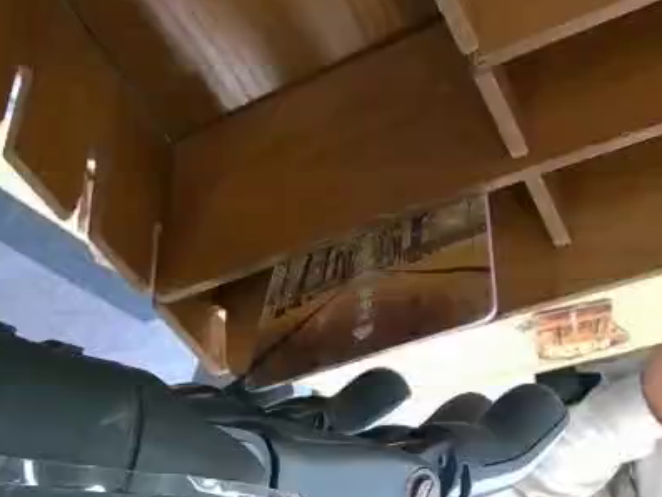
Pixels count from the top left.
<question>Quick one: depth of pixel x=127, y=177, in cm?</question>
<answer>20.1 centimeters.</answer>
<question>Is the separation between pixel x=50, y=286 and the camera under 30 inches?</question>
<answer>No.</answer>
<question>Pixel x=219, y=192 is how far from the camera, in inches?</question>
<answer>8.0 inches.</answer>
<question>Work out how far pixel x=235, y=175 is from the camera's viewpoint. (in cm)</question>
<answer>20.3 centimeters.</answer>
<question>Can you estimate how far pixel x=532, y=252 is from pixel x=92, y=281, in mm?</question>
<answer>1932 millimeters.</answer>
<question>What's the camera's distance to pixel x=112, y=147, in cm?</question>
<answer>20.0 centimeters.</answer>
